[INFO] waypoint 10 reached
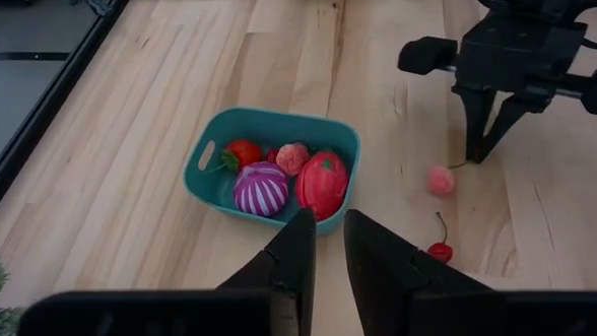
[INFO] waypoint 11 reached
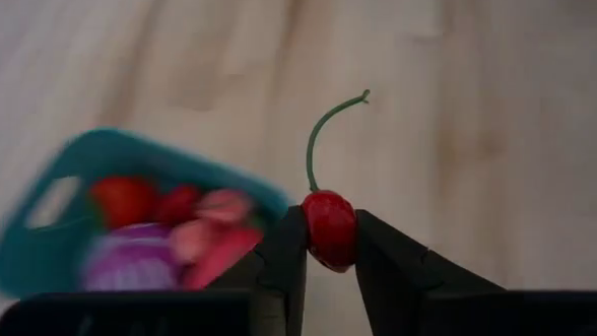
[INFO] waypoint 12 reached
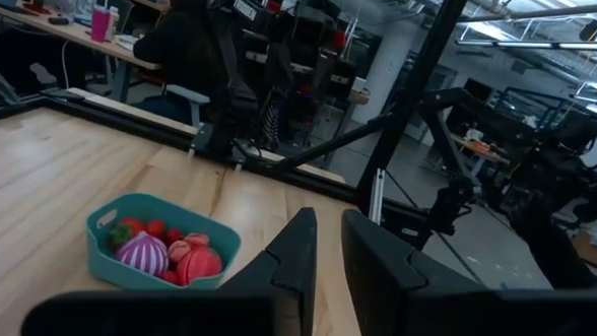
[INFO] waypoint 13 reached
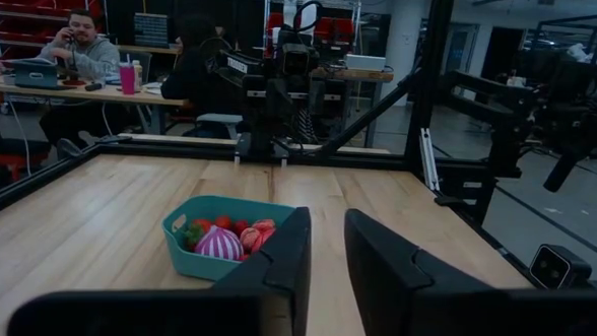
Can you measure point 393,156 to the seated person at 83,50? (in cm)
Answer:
259.6 cm.
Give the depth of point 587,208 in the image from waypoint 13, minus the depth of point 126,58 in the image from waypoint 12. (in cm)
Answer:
77.2 cm.
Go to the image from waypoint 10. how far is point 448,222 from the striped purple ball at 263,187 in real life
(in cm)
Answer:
17.6 cm.
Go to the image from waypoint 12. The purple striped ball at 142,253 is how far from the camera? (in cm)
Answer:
34.7 cm.
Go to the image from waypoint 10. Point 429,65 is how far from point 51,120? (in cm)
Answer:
50.0 cm.
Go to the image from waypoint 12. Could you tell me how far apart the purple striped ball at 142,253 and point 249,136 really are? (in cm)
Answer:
45.5 cm.
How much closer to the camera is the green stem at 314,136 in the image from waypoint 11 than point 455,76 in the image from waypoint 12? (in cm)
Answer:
459.4 cm.
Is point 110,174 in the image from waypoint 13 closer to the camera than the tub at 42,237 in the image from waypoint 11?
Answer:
No.
